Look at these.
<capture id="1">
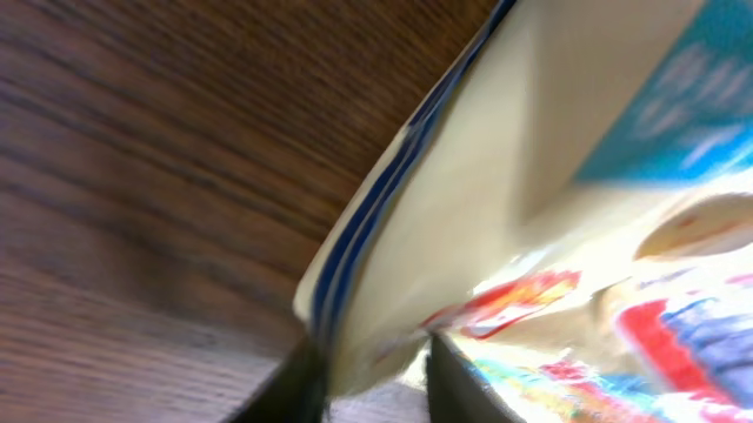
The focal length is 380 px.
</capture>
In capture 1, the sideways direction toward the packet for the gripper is right.
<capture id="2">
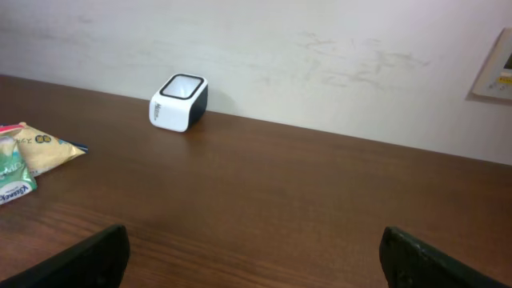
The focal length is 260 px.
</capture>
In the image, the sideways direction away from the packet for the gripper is right.
